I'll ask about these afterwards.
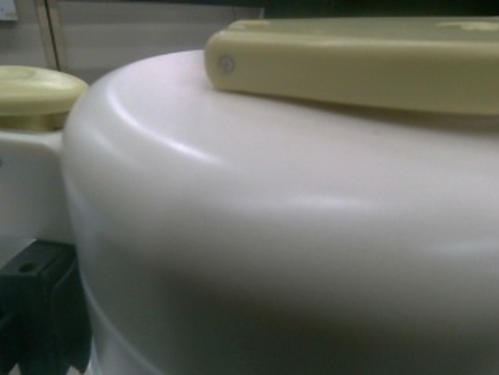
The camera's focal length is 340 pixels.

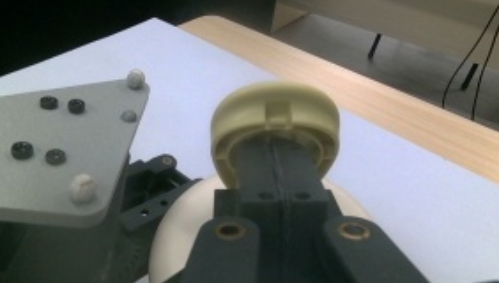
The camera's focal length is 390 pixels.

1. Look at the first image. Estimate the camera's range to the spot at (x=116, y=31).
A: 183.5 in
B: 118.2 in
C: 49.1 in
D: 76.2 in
C: 49.1 in
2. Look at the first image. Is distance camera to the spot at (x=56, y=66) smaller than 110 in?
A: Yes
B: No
A: Yes
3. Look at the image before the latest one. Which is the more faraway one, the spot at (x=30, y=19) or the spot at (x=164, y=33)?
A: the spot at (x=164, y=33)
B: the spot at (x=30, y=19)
A: the spot at (x=164, y=33)
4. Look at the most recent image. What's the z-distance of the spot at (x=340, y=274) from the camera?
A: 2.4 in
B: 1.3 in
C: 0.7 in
A: 2.4 in
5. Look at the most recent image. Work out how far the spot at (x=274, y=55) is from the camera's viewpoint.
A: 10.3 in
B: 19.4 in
B: 19.4 in
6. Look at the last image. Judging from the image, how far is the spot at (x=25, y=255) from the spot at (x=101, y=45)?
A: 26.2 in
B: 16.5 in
B: 16.5 in
